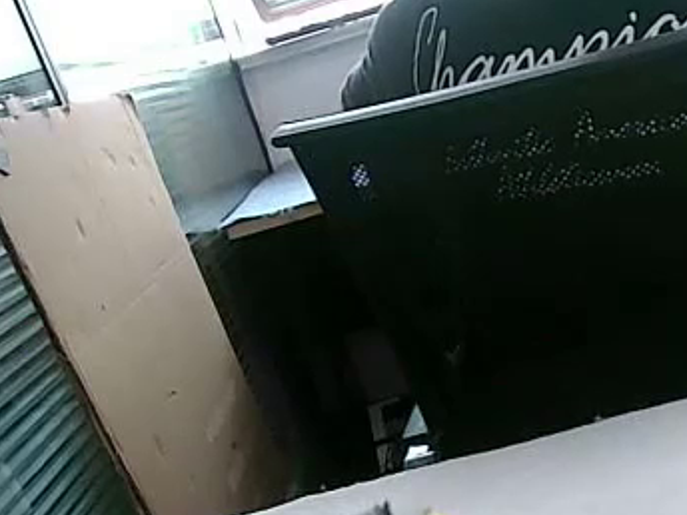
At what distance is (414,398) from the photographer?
725 millimetres

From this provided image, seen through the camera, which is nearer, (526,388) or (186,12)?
(526,388)

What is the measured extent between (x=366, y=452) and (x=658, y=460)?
1450 mm

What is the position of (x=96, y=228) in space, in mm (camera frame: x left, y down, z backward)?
(305, -34, -1189)

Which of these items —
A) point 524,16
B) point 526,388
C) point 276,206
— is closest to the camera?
point 526,388

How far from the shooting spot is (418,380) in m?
0.703

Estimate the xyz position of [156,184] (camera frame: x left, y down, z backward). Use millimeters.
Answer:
(271, -104, -1391)

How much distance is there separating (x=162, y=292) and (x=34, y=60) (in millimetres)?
338

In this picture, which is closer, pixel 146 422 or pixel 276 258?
pixel 146 422

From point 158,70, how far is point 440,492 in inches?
51.46

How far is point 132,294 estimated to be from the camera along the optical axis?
1.223 meters

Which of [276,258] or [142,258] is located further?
[276,258]

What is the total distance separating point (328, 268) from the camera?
5.738 ft

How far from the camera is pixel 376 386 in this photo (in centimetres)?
183.4

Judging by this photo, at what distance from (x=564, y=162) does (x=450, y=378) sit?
0.723 feet

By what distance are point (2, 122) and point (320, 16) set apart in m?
1.175

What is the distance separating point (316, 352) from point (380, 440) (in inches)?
9.51

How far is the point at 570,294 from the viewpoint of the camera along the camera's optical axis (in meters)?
0.609

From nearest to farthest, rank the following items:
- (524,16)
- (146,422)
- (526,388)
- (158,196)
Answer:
1. (526,388)
2. (524,16)
3. (146,422)
4. (158,196)

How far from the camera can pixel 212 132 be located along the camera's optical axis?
1811 millimetres

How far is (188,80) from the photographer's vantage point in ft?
5.785

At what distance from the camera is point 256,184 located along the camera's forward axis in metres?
1.958

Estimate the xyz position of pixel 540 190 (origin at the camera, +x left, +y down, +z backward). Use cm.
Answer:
(-12.2, -4.2, -55.8)
